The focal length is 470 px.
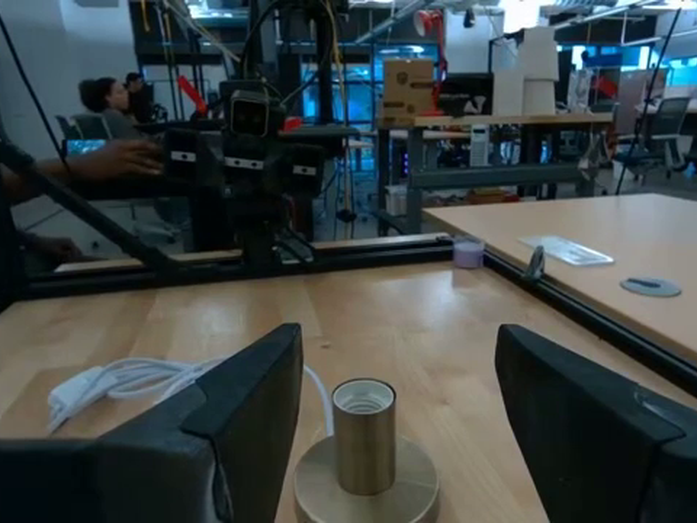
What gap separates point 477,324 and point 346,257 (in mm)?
285

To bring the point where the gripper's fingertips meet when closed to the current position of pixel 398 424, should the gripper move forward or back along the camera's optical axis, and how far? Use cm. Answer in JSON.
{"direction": "forward", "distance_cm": 28.7}

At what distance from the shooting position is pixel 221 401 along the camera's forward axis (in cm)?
7.0

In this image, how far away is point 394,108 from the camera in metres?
2.545

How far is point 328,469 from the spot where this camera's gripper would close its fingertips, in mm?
243

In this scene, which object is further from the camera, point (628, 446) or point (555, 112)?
point (555, 112)

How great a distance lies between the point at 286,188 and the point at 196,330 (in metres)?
0.205

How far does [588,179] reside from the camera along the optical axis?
2744 millimetres

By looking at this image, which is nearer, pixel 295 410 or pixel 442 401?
pixel 295 410

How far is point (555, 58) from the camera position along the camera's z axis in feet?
8.258

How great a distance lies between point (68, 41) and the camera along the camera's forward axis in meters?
3.914

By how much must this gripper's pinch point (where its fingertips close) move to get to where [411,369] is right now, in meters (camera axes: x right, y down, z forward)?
(0.052, 0.091, 0.373)

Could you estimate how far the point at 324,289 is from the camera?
0.702 m

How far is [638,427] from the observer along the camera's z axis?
0.202 feet

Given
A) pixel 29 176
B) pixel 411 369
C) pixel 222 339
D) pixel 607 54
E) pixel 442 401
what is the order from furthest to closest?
pixel 607 54 > pixel 29 176 > pixel 222 339 > pixel 411 369 > pixel 442 401

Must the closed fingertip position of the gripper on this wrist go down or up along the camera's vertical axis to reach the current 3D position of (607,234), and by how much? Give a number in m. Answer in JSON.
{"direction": "up", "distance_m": 0.075}

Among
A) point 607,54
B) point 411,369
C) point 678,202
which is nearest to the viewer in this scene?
point 411,369

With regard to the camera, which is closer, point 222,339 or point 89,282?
point 222,339

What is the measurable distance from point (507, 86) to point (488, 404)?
97.60 inches

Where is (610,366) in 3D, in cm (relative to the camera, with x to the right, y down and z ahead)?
(26.7, 10.7, 47.7)

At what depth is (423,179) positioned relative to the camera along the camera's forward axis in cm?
253.0

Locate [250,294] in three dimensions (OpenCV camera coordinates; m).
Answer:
(-0.141, 0.047, 0.688)

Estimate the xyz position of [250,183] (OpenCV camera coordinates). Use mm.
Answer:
(-120, -95, 584)

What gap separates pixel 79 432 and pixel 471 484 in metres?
0.317

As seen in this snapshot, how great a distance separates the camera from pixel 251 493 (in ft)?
0.243

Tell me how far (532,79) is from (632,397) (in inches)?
110.66

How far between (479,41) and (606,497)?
5.566m
